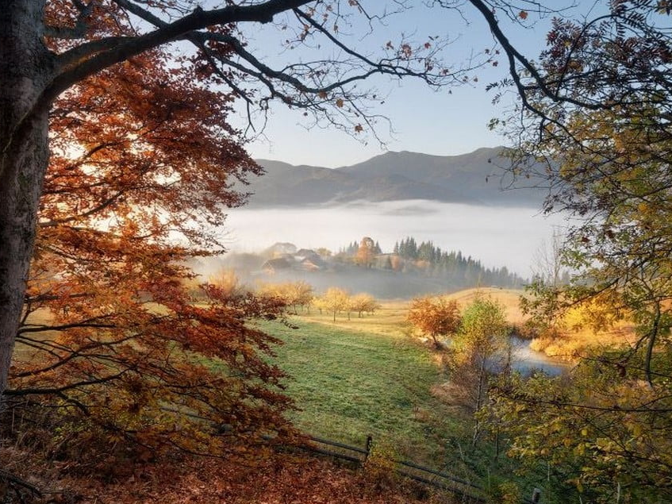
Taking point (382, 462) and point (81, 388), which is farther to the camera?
point (382, 462)

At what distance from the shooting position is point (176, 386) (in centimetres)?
499

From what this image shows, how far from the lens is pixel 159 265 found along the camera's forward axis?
578 cm

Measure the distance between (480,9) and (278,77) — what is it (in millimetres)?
2036

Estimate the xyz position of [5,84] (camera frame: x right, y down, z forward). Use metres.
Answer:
(-2.47, -1.24, 2.50)

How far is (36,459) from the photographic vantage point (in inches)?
227

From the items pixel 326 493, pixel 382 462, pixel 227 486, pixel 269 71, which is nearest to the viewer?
pixel 269 71

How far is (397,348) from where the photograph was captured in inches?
1216

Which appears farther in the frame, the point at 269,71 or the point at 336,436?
the point at 336,436

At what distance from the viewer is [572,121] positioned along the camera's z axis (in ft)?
16.9

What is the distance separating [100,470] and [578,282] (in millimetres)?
10131

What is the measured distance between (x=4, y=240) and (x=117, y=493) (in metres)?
5.42

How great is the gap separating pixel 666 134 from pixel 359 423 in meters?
15.8

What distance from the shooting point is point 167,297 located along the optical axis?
590 cm

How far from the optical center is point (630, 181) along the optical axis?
5337 millimetres

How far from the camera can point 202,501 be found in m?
6.34

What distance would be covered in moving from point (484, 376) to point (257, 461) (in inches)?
609

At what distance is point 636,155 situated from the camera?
4604 millimetres

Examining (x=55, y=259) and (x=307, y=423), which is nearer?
(x=55, y=259)

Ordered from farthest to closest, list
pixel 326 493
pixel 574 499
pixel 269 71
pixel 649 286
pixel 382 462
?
pixel 574 499 > pixel 382 462 > pixel 326 493 > pixel 649 286 > pixel 269 71

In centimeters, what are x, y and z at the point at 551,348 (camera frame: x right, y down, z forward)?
(1612, 748, 2925)

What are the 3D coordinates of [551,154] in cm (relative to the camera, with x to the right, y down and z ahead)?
(286, -130, 532)

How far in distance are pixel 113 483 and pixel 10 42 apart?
7.46 metres
